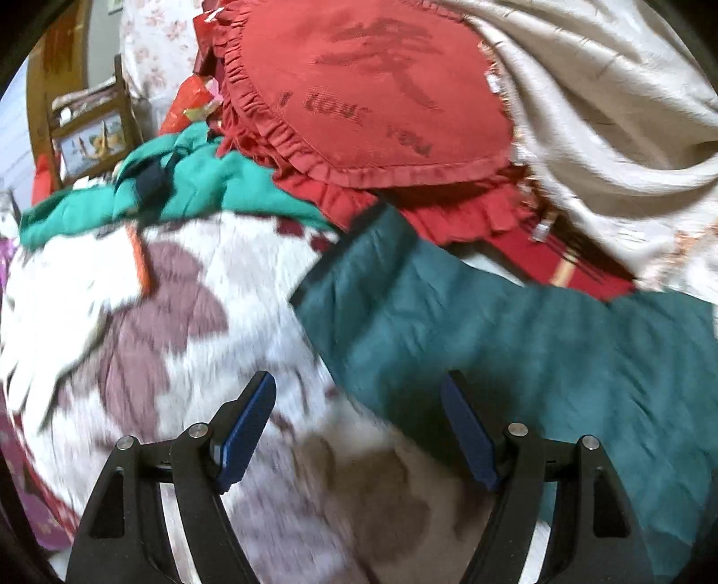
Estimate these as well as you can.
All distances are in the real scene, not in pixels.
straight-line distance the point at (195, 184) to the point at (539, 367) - 26.4 cm.
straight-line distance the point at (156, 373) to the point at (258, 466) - 8.7 cm.
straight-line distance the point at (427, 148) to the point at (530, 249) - 14.7 cm.
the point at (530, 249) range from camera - 24.6 cm.
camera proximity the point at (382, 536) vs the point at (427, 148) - The point at (382, 536).
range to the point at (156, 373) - 13.0 cm.
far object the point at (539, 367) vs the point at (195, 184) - The point at (195, 184).
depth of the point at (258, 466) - 14.9 cm.
